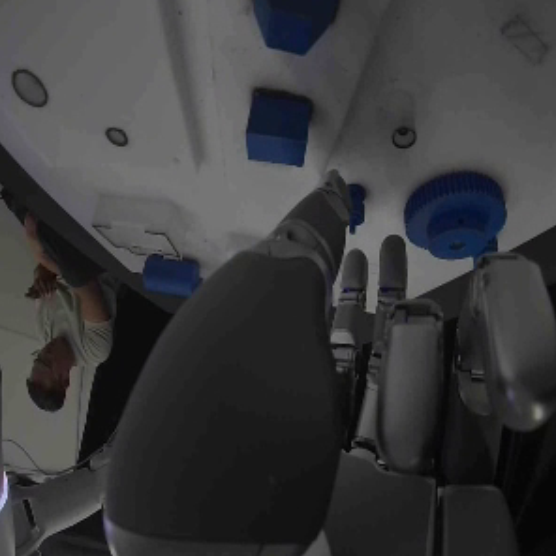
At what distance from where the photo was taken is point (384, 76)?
0.253 feet

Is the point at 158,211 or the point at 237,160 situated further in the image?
the point at 158,211

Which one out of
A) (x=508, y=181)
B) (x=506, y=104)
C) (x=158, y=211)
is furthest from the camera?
(x=158, y=211)

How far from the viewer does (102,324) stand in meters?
1.040

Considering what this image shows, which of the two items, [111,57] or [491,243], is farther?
[491,243]

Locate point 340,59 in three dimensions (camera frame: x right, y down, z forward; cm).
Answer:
(1.9, -5.6, 6.9)

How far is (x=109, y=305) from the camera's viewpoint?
44.11 inches

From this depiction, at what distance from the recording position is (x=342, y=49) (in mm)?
66

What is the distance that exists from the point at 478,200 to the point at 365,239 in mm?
86

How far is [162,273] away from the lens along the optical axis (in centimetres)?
26.0

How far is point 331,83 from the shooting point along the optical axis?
78 millimetres

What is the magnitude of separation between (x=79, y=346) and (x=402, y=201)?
55.43 inches

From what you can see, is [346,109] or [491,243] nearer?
[346,109]

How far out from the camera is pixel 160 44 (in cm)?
7.0

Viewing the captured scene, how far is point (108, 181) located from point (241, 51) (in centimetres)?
13.1

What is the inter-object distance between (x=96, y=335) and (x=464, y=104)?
53.28 inches

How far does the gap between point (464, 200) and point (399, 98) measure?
5.5 centimetres

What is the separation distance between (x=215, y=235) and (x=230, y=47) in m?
0.153

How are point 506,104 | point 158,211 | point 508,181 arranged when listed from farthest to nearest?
1. point 158,211
2. point 508,181
3. point 506,104

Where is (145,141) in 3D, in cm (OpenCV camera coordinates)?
(-6.6, -5.5, 11.2)

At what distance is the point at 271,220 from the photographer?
18.0cm

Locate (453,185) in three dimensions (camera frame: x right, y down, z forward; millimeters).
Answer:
(84, -38, 103)

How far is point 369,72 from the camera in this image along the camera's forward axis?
0.077 m
